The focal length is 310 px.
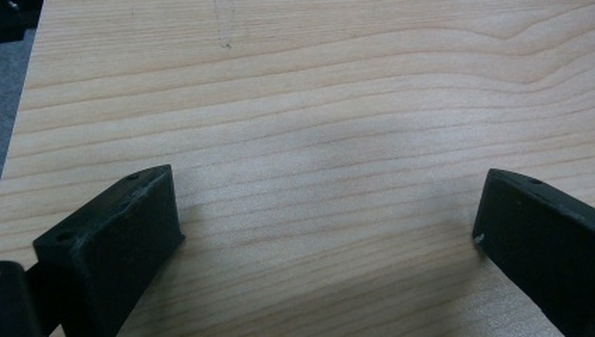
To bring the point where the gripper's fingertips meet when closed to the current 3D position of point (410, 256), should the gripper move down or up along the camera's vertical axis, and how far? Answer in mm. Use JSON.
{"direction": "down", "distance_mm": 27}

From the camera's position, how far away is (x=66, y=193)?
126 millimetres

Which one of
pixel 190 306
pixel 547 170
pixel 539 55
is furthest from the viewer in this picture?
pixel 539 55

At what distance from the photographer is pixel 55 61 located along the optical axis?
15.3 centimetres

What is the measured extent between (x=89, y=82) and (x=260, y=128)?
0.292ft

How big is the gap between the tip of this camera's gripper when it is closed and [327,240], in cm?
2.3

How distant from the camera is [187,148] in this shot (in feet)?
0.446

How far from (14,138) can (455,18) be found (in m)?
0.232

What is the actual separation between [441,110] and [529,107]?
0.150 ft

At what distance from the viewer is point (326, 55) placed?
0.159 metres

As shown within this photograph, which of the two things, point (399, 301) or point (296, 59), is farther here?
point (296, 59)

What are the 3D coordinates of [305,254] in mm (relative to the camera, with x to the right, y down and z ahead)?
(3, 34, 119)

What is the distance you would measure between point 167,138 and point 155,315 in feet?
0.247

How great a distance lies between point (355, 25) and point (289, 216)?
114 mm

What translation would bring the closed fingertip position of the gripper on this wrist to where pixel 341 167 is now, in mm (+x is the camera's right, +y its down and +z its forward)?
(10, -8, 20)

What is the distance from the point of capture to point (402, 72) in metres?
0.156

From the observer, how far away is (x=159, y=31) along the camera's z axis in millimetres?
162

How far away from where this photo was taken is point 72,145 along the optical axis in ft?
0.442

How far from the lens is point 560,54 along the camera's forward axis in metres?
0.166

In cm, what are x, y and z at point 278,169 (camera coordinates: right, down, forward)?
(-0.8, 0.0, 13.3)

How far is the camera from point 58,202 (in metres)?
0.124

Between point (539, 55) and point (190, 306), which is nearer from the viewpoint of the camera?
point (190, 306)

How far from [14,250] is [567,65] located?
272 millimetres

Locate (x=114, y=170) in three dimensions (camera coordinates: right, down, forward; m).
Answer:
(-0.079, 0.001, 0.130)

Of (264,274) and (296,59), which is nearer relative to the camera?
(264,274)

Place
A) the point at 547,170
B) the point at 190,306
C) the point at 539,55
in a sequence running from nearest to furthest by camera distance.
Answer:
the point at 190,306 → the point at 547,170 → the point at 539,55

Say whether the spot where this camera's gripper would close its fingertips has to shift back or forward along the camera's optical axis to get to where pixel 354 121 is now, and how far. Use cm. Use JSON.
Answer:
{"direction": "forward", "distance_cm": 3.0}
